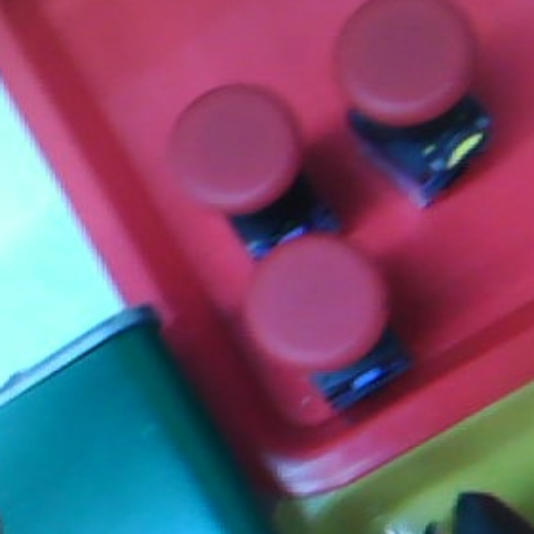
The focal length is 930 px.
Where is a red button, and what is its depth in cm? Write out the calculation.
Location: (405, 46)
Edges: (337, 57), (474, 57)
Size in the image = 474 − 337 = 137 px
Real size ≈ 3.6 cm
Depth = focal length × real size ÷ size in the image = 930 × 3.6 ÷ 137 = 24.4 cm
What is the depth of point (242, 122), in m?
0.26
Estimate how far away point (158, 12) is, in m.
0.36
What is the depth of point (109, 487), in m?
0.25
